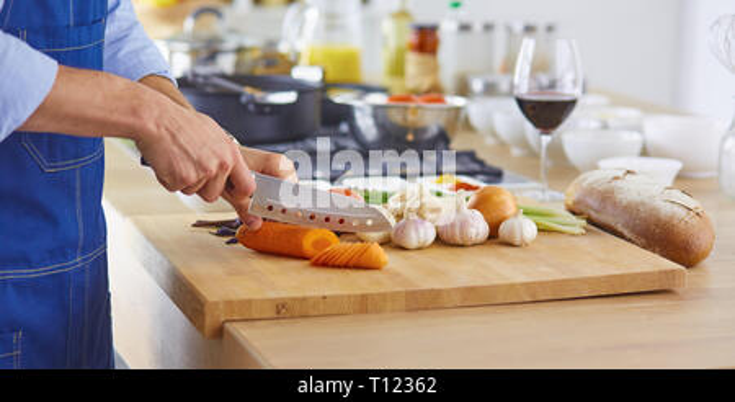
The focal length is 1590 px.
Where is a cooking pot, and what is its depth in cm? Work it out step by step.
Position in the image: (257, 111)
Endpoints: (182, 92), (320, 116)
Apparent size = √((320 - 182)² + (116 - 92)²) = 140 px
True size ≈ 21.7 cm
Distance from the camera = focal length × true size / apparent size = 1590 × 21.7 / 140 = 246.4 cm
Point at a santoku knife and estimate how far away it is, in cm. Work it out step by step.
Position in the image: (316, 206)
Endpoints: (253, 195), (394, 223)
Apparent size = √((394 - 253)² + (223 - 195)²) = 144 px
True size ≈ 16.5 cm
Distance from the camera = focal length × true size / apparent size = 1590 × 16.5 / 144 = 182.2 cm
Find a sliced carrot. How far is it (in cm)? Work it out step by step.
Position in the image: (288, 239)
Endpoints: (237, 237), (338, 242)
Apparent size = √((338 - 237)² + (242 - 237)²) = 101 px
True size ≈ 11.6 cm
Distance from the camera = focal length × true size / apparent size = 1590 × 11.6 / 101 = 182.6 cm
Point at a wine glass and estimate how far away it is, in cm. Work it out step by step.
Position in the image: (547, 90)
Endpoints: (543, 200), (549, 41)
Apparent size = √((549 - 543)² + (200 - 41)²) = 159 px
True size ≈ 21.7 cm
Distance from the camera = focal length × true size / apparent size = 1590 × 21.7 / 159 = 217.0 cm
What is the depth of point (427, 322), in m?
1.68
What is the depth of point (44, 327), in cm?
184.4
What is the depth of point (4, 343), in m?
1.81
